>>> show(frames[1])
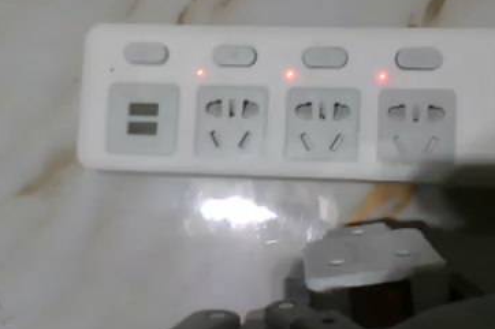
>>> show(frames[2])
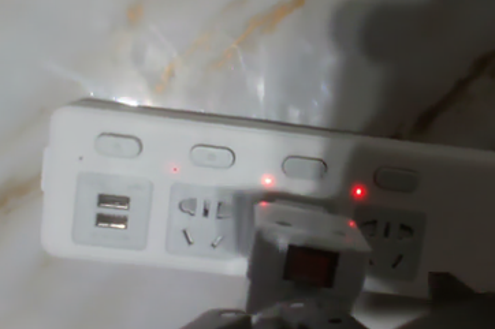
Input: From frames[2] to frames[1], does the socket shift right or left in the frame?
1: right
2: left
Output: 1: right
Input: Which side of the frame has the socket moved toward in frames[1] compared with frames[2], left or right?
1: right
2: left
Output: 1: right
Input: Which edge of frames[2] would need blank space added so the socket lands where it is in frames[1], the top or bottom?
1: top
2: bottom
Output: 2: bottom
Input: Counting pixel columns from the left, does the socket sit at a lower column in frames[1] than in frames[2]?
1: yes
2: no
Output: 2: no
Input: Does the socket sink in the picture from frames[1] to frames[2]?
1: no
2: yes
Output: 2: yes
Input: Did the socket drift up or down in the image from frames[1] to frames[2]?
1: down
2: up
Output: 1: down
